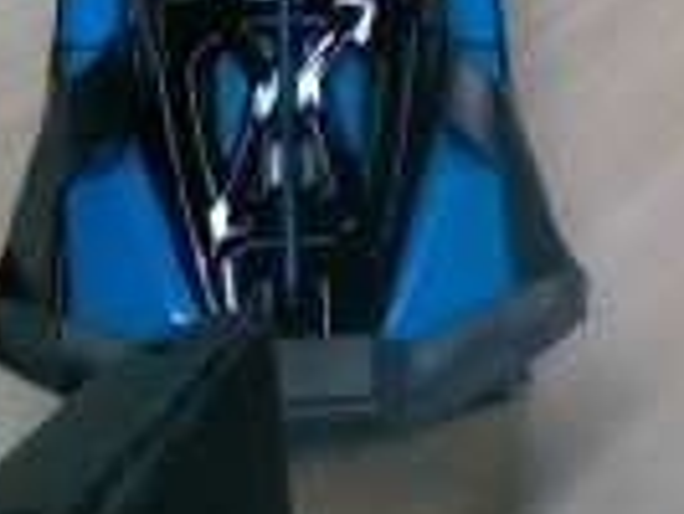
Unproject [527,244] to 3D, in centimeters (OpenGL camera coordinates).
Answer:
(2.3, 0.2, -13.9)

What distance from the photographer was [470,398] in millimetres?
128

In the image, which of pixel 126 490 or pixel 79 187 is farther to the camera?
pixel 79 187

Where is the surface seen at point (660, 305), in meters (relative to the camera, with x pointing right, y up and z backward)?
(0.049, -0.008, -0.168)

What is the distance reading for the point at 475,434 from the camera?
0.158 metres

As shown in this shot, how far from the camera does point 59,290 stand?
0.136 meters

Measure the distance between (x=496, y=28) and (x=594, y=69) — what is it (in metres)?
0.032

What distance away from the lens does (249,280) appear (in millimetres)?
139

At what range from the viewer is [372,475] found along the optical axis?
156 mm

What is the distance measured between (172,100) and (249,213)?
0.063ft

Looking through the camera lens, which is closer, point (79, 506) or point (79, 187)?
point (79, 506)

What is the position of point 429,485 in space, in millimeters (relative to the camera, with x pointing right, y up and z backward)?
(12, -32, -154)

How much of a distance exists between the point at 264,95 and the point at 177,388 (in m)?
0.070

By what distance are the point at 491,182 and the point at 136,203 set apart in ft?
0.142

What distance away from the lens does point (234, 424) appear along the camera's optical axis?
0.089 metres

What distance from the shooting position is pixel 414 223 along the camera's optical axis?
14.2 centimetres

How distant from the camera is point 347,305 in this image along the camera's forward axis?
0.137 meters

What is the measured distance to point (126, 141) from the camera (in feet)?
0.490

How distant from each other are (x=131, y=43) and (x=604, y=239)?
7.4cm
